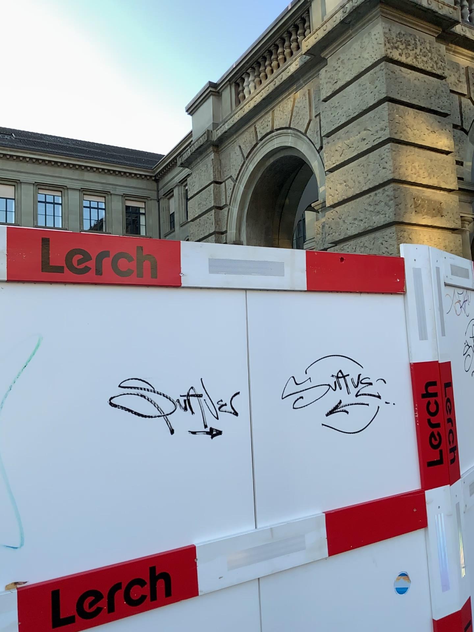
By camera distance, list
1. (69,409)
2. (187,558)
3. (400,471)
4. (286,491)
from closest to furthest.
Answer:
1. (69,409)
2. (187,558)
3. (286,491)
4. (400,471)

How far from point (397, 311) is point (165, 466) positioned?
1.15 meters

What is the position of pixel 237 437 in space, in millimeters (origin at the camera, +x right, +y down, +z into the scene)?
(3, 424, 1744)

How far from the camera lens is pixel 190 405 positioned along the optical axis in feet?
5.48

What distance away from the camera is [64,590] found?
1407 millimetres

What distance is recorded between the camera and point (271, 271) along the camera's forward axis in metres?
1.84

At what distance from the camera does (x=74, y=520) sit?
1458 mm

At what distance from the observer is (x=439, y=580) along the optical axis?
2.10 m

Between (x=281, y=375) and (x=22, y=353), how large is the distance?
86 cm

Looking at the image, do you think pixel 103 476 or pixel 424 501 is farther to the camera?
pixel 424 501

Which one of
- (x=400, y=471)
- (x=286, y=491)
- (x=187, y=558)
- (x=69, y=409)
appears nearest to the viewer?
(x=69, y=409)

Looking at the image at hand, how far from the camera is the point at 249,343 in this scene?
180 cm

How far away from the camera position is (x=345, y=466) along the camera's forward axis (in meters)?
1.95

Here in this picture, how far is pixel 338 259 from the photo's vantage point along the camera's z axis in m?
2.00

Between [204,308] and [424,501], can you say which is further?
[424,501]

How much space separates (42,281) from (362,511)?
1.38 metres

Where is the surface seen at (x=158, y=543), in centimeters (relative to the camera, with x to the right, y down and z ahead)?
(-23, 70, 158)

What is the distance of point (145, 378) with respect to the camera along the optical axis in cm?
161

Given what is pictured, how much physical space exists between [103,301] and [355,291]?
983 millimetres

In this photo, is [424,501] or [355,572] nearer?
[355,572]

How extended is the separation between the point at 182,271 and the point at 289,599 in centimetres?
116

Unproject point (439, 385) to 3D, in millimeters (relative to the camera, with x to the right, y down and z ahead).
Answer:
(840, 314, 2170)

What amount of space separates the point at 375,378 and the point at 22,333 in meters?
1.31
